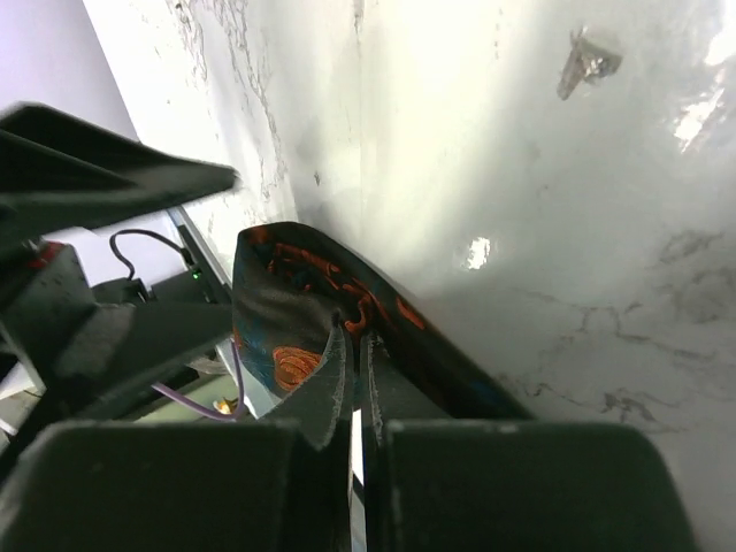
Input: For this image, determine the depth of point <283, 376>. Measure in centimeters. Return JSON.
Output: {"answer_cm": 15.4}
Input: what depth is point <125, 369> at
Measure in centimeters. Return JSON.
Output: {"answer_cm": 19.6}
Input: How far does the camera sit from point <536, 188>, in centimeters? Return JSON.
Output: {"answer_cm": 7.5}
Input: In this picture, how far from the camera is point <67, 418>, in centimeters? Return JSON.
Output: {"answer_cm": 17.7}
